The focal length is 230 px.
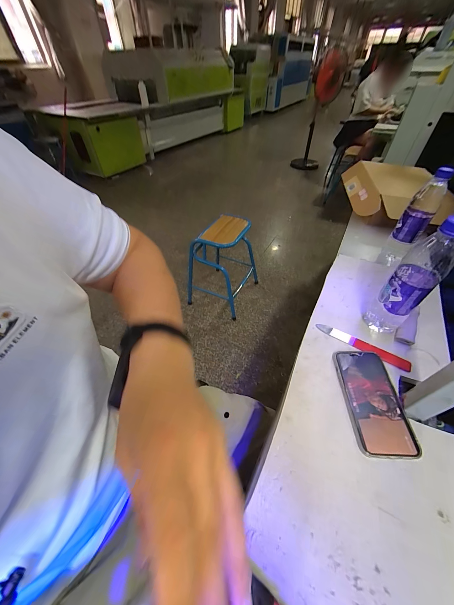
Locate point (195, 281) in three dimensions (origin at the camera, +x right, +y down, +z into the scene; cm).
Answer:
(-23.5, -15.4, 166.0)

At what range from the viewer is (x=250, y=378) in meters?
1.16

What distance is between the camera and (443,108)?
1007mm

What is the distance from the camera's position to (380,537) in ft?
0.87

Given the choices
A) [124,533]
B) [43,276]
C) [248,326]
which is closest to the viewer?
[43,276]

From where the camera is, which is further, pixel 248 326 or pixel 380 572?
pixel 248 326

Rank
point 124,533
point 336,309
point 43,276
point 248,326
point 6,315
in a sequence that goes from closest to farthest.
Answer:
point 6,315
point 43,276
point 124,533
point 336,309
point 248,326

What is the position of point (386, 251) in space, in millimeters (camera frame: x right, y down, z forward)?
(464, -149, 654)

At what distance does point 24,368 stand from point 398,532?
0.44m

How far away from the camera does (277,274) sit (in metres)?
1.68

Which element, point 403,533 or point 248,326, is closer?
point 403,533

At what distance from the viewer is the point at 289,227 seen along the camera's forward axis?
2.07 m

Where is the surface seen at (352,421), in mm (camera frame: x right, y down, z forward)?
(192, 182, 344)

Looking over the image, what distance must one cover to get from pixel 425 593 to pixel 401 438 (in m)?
0.15

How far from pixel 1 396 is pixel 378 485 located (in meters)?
0.43

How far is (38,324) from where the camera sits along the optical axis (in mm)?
191

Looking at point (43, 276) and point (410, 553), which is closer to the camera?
point (43, 276)

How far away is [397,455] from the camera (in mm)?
311

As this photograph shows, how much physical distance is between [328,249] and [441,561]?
1.84 m

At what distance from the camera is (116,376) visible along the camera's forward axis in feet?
0.79

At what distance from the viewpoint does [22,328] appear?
0.591 feet

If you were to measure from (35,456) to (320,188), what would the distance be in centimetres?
294.7

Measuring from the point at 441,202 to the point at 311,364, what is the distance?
50.3cm
